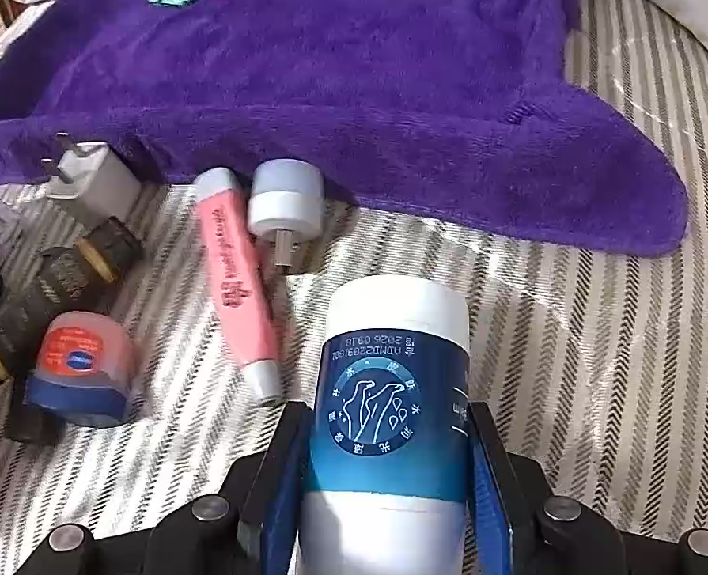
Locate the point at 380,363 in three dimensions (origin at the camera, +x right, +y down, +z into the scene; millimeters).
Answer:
(5, 15, 96)

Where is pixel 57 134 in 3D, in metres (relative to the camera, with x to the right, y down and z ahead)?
(-0.129, -0.066, 0.174)

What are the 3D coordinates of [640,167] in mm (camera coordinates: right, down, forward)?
(84, -36, 122)

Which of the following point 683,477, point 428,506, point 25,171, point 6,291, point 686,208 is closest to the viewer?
point 428,506

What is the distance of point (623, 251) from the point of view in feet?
0.443

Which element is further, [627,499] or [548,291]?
[548,291]

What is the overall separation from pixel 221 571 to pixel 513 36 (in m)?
0.215

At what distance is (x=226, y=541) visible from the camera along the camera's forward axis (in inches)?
2.82

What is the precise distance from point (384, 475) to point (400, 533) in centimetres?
1.1

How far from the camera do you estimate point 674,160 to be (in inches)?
5.92

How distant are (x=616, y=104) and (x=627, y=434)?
13.1 cm

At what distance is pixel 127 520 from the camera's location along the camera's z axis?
12.9 centimetres

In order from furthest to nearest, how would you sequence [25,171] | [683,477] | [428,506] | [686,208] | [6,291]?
[25,171], [6,291], [686,208], [683,477], [428,506]

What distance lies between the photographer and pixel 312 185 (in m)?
0.150

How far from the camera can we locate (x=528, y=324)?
0.135 meters

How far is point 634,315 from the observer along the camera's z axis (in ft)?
0.422

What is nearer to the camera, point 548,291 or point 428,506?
point 428,506

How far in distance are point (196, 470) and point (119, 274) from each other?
0.259ft

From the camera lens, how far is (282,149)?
0.483 ft

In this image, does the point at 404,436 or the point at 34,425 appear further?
the point at 34,425

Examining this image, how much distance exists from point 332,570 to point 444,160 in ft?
0.346

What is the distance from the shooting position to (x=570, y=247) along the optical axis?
0.141 metres

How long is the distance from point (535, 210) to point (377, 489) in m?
0.093
